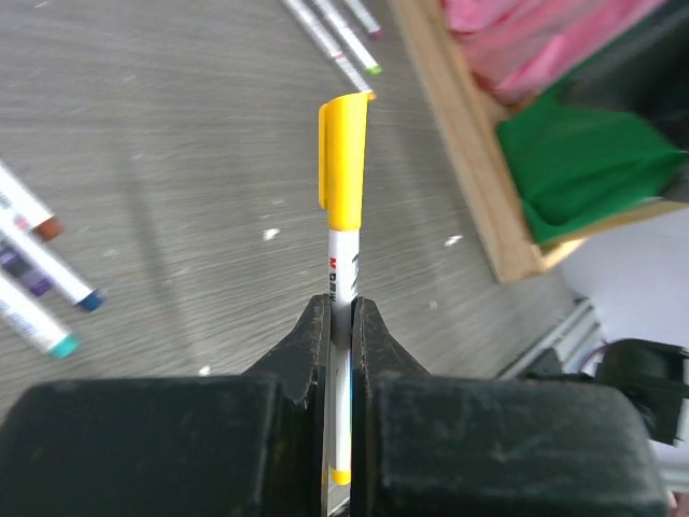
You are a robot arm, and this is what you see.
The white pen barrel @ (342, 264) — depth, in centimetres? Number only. 13.0
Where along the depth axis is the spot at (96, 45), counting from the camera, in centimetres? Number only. 25.1
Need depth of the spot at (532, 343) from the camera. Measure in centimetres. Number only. 52.8
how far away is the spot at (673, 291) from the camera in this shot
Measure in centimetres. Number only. 63.0
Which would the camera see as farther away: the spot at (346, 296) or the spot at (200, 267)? spot at (200, 267)
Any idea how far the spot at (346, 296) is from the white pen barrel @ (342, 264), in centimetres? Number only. 1.0
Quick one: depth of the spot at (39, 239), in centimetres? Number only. 20.0
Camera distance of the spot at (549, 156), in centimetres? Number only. 45.9
